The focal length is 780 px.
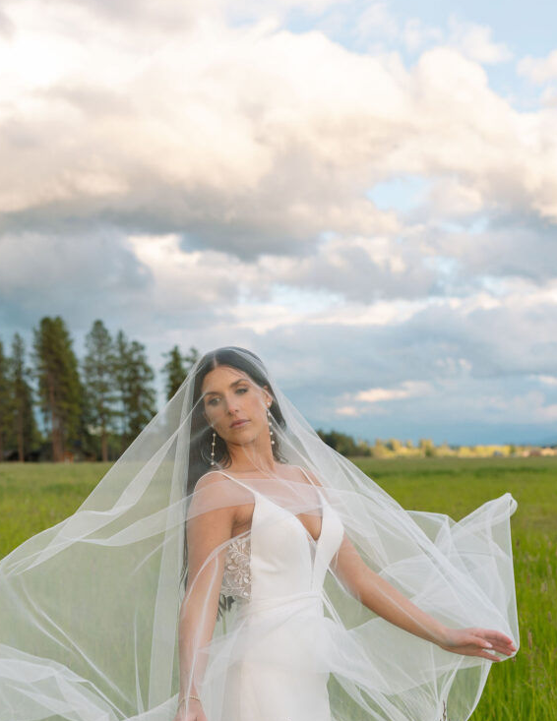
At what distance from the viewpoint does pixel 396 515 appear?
4.07 m

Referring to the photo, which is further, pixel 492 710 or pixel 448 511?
pixel 448 511

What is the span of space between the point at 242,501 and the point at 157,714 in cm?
106

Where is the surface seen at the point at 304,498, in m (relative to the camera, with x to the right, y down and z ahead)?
(0.12, 0.64, 3.56)

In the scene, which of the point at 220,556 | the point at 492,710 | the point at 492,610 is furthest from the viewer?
the point at 492,710

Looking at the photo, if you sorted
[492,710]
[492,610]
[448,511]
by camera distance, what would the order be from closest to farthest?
[492,610]
[492,710]
[448,511]

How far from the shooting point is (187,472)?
3737 mm

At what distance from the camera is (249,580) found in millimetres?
3227

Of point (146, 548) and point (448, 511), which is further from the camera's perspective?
point (448, 511)

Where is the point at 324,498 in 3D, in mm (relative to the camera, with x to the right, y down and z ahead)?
(218, 665, 3726)

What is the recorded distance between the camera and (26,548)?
3.83 meters

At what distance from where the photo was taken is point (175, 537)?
357 cm

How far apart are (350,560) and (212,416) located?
3.13ft

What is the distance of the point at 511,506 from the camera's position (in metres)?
4.68

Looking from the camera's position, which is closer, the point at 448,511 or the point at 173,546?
the point at 173,546

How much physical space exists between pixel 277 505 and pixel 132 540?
78cm

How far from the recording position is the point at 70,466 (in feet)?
177

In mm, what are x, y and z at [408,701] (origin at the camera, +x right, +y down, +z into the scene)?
(638, 1678, 3799)

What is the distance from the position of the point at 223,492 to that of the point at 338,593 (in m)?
1.01

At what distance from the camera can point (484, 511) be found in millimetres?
4661

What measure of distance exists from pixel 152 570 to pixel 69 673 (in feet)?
2.10

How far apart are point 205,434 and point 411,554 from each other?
1.27 metres

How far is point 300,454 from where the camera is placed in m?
4.02
